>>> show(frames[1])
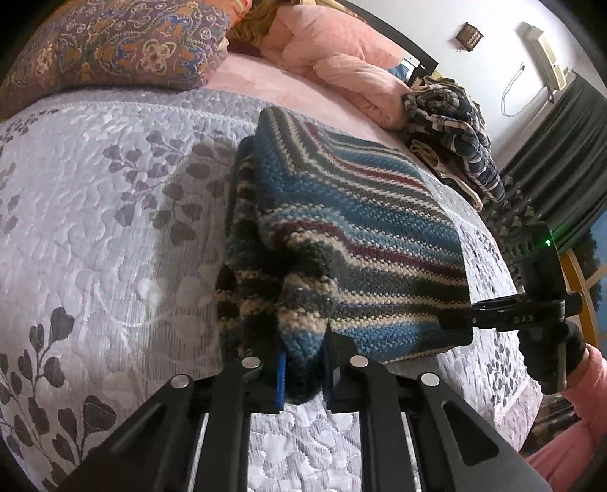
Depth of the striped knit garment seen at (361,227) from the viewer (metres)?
0.164m
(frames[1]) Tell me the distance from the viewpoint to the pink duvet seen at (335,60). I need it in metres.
0.586m
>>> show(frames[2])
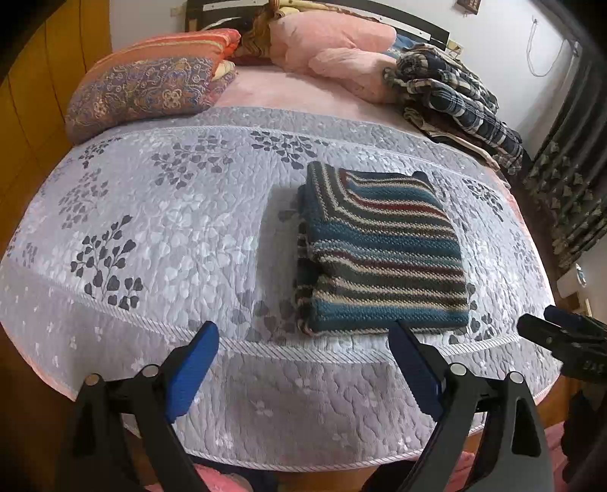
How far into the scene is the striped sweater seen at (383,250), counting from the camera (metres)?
0.295m
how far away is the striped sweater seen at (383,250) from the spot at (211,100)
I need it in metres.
0.669m
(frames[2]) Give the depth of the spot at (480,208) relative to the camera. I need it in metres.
0.492m
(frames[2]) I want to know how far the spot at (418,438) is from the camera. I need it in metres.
0.217m
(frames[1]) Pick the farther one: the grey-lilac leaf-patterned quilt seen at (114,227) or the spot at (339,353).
The grey-lilac leaf-patterned quilt seen at (114,227)
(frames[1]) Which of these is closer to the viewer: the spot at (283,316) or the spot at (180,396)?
The spot at (180,396)
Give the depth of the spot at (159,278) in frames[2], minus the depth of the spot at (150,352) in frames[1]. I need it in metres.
0.176m
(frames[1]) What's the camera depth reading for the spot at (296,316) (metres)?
0.096m
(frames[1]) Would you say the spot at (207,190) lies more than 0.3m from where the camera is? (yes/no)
No
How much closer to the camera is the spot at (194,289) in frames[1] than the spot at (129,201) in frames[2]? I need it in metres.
0.202m
